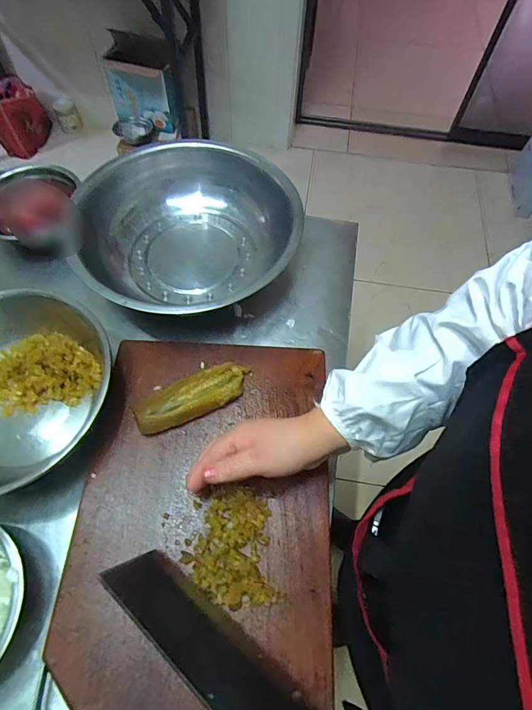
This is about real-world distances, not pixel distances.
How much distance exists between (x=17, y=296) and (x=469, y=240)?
188.4 centimetres

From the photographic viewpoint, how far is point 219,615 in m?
0.385

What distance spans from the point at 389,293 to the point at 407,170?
781mm

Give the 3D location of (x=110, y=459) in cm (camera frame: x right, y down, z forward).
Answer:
(-17.9, 12.0, 46.3)

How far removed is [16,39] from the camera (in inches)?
63.73

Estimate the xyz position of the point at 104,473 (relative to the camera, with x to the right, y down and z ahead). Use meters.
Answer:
(-0.183, 0.135, 0.455)

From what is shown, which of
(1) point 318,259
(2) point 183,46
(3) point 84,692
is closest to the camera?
(3) point 84,692

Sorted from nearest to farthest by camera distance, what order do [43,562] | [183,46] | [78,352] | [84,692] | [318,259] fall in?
[84,692] → [43,562] → [78,352] → [318,259] → [183,46]

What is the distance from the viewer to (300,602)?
0.402m

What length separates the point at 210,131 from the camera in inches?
72.61

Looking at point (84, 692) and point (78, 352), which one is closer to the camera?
point (84, 692)

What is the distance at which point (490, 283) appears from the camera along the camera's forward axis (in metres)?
0.315

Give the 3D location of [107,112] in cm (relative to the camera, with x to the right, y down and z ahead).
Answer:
(-77.2, -118.0, 195.2)

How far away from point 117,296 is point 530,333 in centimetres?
44.0

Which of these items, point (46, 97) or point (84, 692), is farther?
point (46, 97)

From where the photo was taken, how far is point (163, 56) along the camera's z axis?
4.941ft

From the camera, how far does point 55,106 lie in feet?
6.094

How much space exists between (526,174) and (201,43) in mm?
1476

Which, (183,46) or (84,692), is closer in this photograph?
(84,692)

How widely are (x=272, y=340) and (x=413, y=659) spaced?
385 millimetres

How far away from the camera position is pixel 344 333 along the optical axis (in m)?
0.591

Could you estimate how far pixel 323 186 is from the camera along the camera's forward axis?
191.4 cm

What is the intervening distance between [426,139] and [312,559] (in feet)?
7.137
